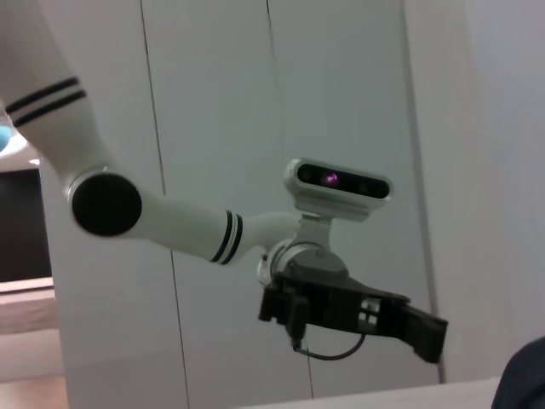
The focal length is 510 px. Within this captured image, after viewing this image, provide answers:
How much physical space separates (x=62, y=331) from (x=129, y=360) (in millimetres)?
219

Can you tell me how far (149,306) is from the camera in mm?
1530

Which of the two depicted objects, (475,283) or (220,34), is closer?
(475,283)

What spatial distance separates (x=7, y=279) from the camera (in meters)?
4.805

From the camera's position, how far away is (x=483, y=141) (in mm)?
1016

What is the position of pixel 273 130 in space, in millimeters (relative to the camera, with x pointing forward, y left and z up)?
(1477, 13, 216)

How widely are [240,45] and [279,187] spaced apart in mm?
420

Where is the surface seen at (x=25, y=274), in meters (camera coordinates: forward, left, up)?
(4.794, 2.322, -0.632)

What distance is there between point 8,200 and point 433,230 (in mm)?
4460

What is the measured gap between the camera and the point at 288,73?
4.815 feet

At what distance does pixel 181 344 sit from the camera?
152.1 centimetres

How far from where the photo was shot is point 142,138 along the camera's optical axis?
1518 mm

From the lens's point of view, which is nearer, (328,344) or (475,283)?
(475,283)

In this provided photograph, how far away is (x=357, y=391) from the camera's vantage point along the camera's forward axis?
1466mm

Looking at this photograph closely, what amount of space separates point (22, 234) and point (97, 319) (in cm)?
371.0

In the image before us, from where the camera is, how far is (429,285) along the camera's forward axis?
1440 mm

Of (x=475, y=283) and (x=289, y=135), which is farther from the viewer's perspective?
(x=289, y=135)

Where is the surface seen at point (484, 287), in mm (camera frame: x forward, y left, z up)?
(1117, -442, -175)

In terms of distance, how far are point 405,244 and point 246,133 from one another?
55.1cm

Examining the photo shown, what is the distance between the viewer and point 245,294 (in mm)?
1499

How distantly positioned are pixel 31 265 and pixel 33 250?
5.61 inches
